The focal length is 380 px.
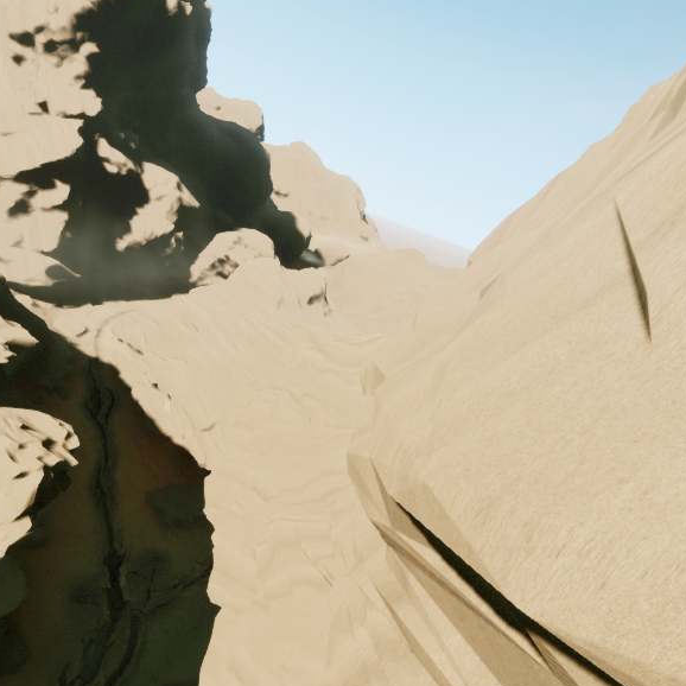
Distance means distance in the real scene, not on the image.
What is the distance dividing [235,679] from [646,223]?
12314 millimetres

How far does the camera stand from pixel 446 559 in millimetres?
3050

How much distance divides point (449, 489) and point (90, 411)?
43803 millimetres

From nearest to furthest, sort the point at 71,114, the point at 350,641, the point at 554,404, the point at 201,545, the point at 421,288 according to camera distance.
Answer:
the point at 554,404 < the point at 350,641 < the point at 201,545 < the point at 71,114 < the point at 421,288

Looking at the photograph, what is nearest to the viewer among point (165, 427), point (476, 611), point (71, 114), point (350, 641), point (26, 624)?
point (476, 611)

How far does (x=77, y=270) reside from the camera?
51.0 meters

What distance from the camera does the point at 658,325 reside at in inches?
70.5

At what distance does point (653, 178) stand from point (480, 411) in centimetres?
172

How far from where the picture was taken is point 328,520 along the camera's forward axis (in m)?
10.6

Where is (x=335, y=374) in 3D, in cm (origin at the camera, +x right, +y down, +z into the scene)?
(-41, 152, 1801)

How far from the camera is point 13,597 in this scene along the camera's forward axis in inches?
787

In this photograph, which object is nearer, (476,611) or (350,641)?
(476,611)

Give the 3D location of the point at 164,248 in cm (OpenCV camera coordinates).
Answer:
(-2760, -1445, 5778)

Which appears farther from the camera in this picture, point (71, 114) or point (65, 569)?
point (71, 114)

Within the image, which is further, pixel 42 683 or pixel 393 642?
pixel 42 683

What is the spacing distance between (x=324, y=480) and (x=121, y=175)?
5826 cm

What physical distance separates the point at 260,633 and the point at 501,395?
1106 cm

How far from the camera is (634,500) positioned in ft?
4.91

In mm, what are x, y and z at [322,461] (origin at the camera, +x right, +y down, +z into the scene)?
(-767, 4203, 13356)

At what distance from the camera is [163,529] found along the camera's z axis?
3205 cm

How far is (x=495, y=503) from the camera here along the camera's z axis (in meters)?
1.99

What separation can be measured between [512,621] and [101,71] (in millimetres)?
69236

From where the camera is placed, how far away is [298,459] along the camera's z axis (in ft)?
51.5
